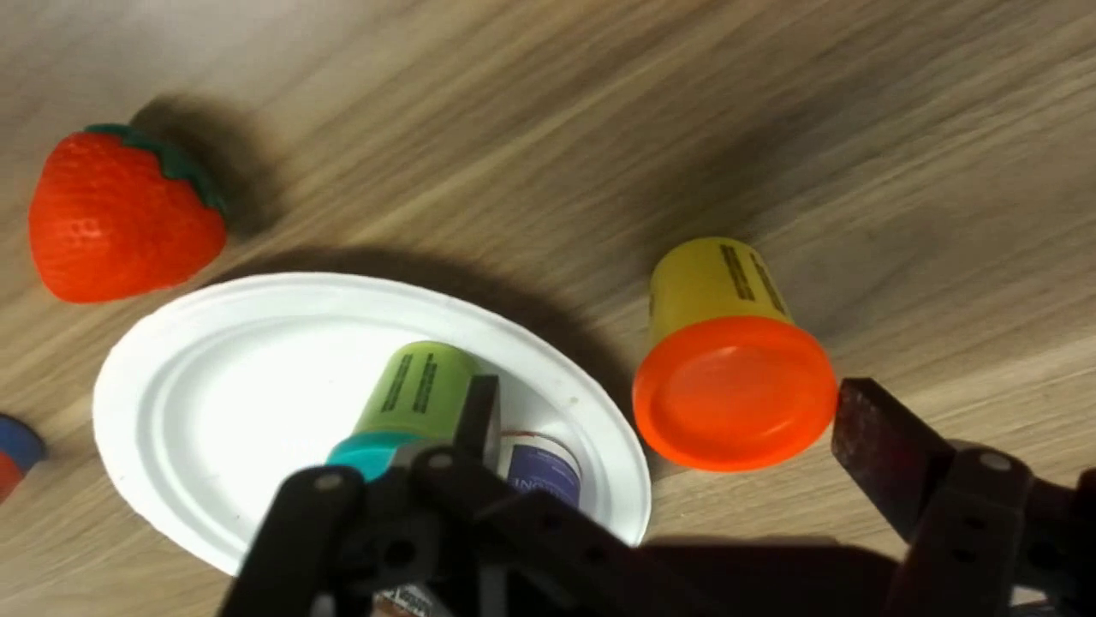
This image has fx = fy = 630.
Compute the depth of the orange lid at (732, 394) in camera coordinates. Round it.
Roughly 16 cm from the viewpoint.
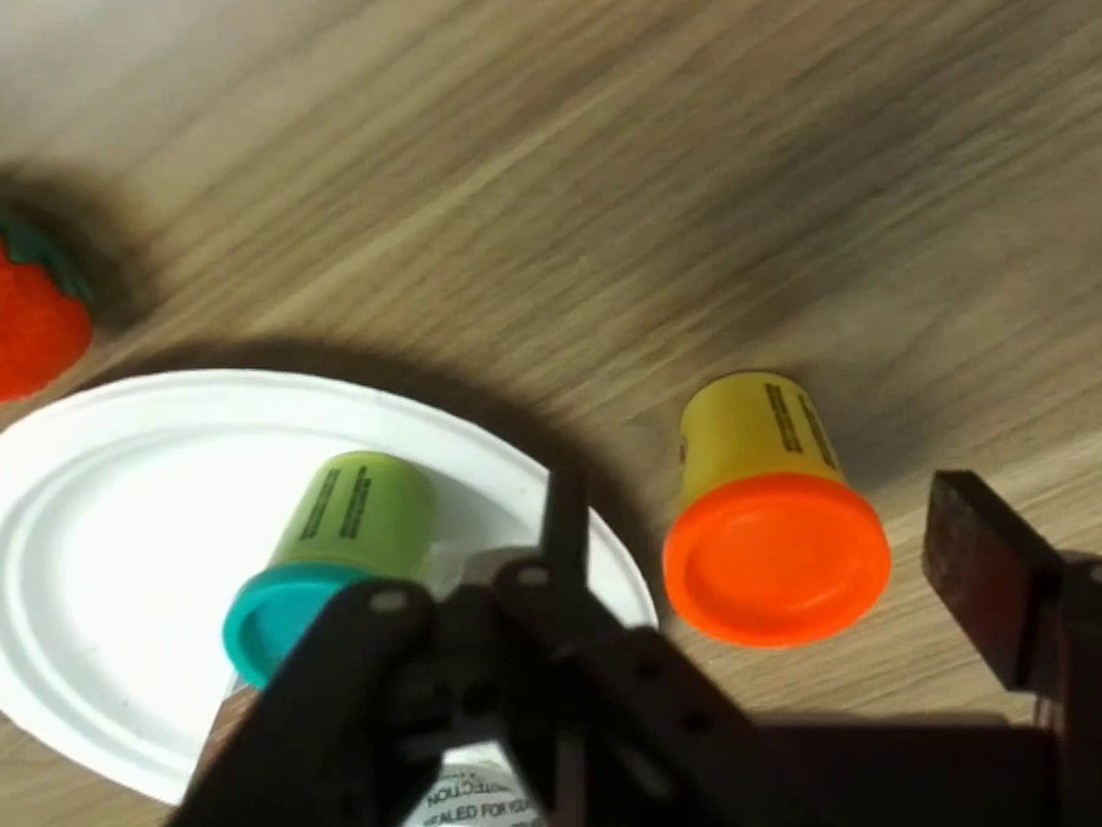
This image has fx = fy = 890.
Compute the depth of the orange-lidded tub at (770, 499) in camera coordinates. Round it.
Roughly 19 cm from the viewpoint.
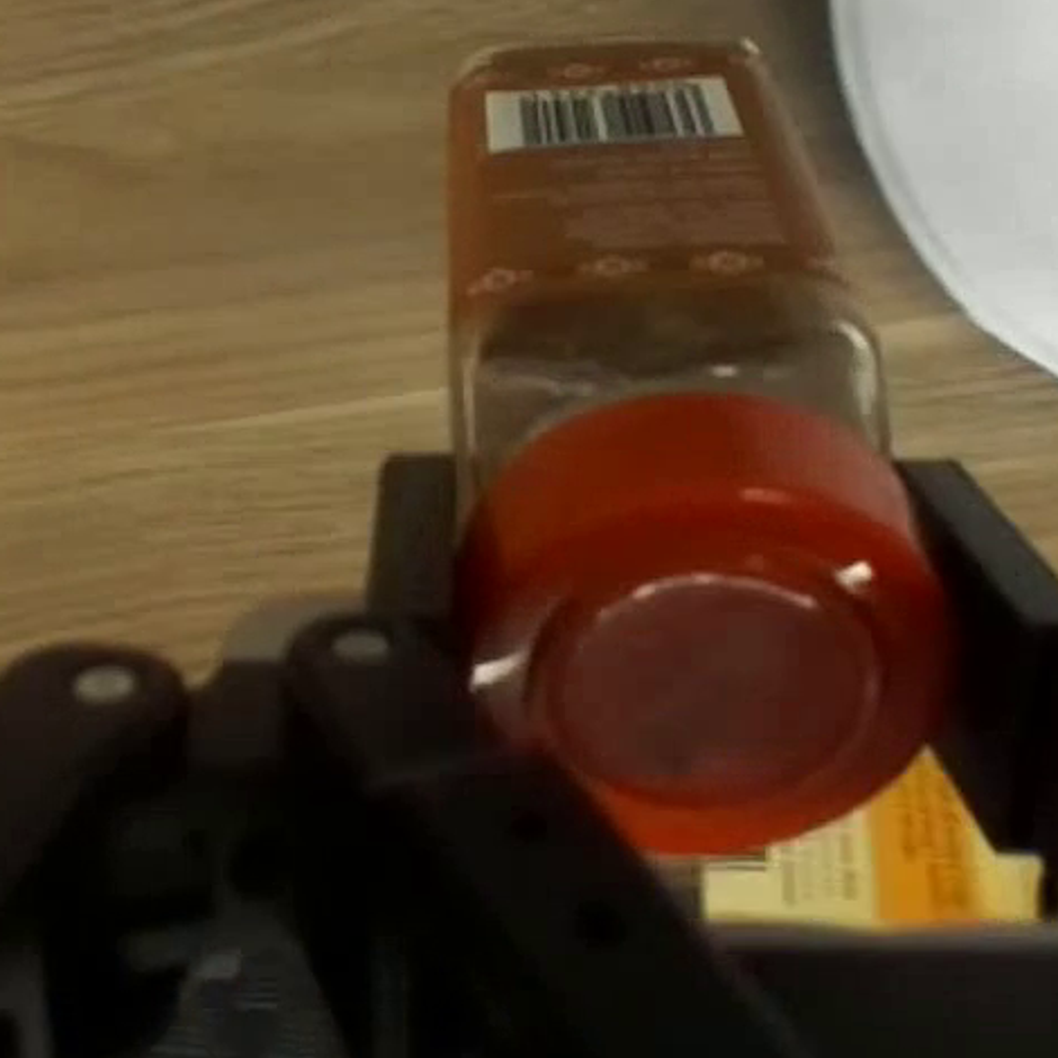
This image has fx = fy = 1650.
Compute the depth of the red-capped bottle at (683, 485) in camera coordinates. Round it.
Roughly 14 cm from the viewpoint.
